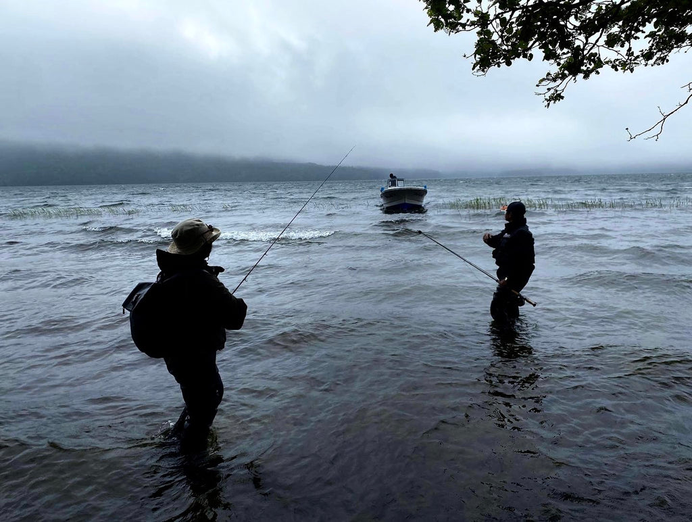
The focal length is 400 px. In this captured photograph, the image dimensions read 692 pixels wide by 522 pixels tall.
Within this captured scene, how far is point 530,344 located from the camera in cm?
687

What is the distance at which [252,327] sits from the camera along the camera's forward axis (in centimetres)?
814

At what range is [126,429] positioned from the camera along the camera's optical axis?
466 cm

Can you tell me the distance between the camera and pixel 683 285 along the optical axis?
10.3m

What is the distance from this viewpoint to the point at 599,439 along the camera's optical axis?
421cm

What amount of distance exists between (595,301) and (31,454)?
1046 cm

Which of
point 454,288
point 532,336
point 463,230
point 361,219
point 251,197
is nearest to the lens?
point 532,336

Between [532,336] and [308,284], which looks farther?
[308,284]

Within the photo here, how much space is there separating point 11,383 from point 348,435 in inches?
198

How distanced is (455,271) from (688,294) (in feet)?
18.8

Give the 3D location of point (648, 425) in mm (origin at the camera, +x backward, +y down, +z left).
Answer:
(-4434, 1820, -3344)

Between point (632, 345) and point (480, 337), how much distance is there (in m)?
2.41

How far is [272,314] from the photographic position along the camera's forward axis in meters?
8.99

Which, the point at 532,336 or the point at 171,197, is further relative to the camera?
the point at 171,197

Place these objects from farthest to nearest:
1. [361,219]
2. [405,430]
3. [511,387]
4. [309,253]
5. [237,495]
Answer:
1. [361,219]
2. [309,253]
3. [511,387]
4. [405,430]
5. [237,495]

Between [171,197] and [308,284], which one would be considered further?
[171,197]

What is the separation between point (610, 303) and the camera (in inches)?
360

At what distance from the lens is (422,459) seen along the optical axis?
13.0 ft

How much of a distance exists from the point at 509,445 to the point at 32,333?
8644 mm

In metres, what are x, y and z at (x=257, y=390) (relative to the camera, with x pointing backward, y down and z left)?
(-5.54, 1.79, 1.23)

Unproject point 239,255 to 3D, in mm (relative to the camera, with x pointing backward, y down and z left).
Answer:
(-16734, -212, 4442)

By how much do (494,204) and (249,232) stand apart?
24597 mm

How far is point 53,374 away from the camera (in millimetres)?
6059
